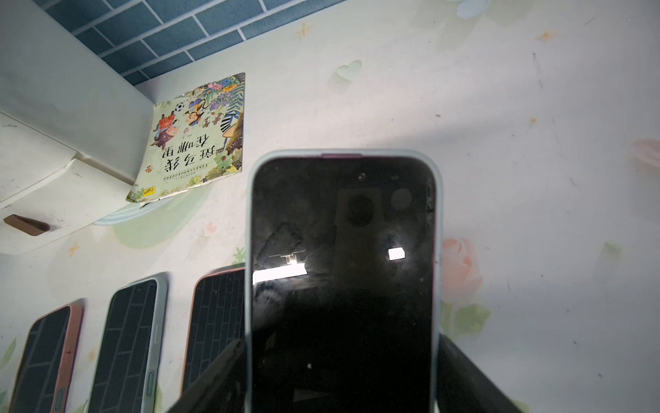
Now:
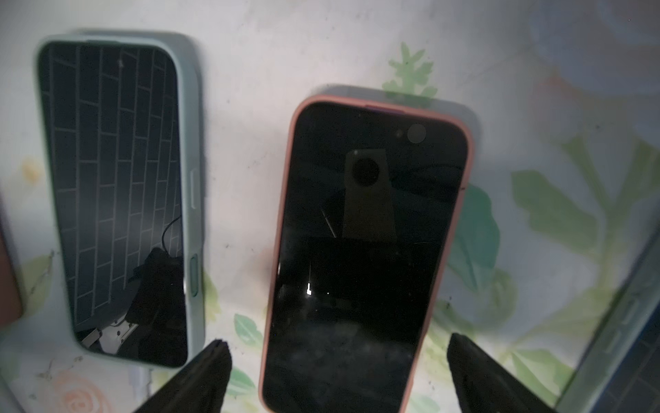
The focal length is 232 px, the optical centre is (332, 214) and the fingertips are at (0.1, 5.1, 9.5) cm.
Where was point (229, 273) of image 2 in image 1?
[169, 379]
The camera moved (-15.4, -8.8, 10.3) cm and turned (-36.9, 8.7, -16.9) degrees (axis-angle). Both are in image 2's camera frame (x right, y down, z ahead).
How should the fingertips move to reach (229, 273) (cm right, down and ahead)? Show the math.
Match in image 1: (169, 379)
Lens distortion: small, but non-square pixels can throw off triangulation
Depth ≈ 12.2 cm
Right of the camera ≈ -5.4 cm
Down from the camera ≈ 2.9 cm
Offset = (right, down, depth) − fingertips = (-5.4, 2.9, 12.2) − (0.1, 5.1, 9.5) = (-5.5, -2.2, 2.7) cm
Between the fingers? no
